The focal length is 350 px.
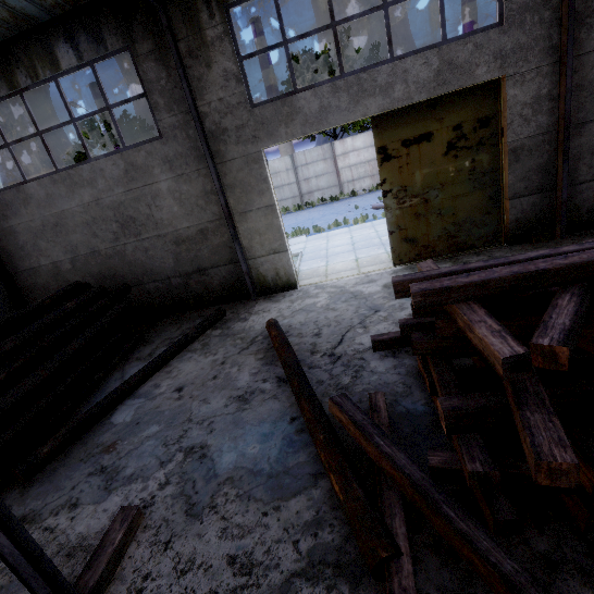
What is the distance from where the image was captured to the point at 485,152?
8644 mm

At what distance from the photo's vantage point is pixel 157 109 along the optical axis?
8615mm

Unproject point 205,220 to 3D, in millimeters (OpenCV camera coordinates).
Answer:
(-2582, -2144, 9630)

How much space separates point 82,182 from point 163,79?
11.9 feet

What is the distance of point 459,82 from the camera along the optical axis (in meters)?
7.94

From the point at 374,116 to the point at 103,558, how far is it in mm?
9494

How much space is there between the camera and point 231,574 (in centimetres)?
337

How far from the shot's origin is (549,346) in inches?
112

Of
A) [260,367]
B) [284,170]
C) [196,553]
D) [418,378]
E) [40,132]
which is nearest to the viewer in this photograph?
[196,553]

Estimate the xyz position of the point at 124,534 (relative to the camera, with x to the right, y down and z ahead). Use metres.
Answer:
(-1.96, 2.69, 3.81)

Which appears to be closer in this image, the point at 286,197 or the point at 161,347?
the point at 161,347

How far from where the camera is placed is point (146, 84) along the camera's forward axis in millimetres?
8418

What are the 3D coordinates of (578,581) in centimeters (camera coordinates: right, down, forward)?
(218, 222, 279)

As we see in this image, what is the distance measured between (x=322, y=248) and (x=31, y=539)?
1241cm

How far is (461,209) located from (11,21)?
1158 cm

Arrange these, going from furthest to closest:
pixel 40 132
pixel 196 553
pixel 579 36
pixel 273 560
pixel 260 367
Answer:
pixel 40 132
pixel 579 36
pixel 260 367
pixel 196 553
pixel 273 560

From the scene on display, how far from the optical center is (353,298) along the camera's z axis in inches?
341

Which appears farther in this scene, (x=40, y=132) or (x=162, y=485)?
(x=40, y=132)

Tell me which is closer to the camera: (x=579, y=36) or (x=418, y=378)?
(x=418, y=378)

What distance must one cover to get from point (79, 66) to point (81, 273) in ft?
18.4

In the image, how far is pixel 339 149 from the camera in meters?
24.2

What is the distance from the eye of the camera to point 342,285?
9.62m

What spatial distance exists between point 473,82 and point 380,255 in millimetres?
5047
